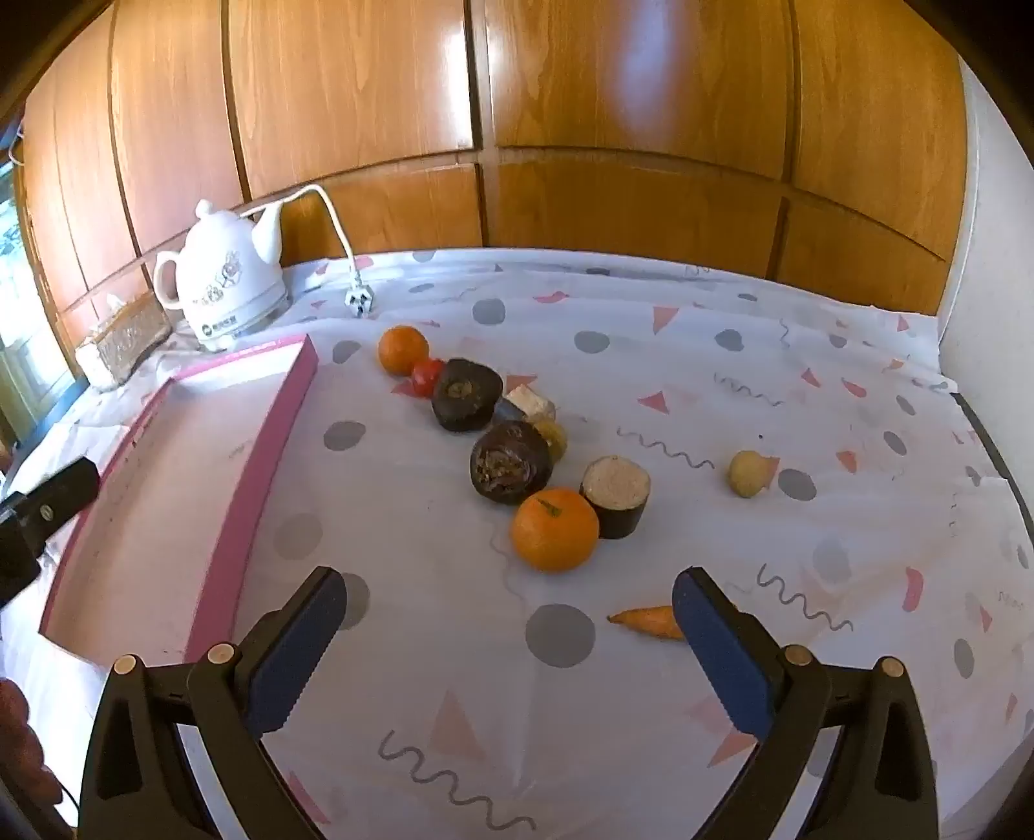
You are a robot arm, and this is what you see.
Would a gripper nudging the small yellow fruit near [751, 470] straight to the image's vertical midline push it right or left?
left
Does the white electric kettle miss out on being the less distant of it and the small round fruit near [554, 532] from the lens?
yes
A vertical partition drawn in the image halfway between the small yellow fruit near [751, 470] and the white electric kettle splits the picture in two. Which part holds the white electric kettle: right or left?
left
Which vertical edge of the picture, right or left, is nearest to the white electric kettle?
left
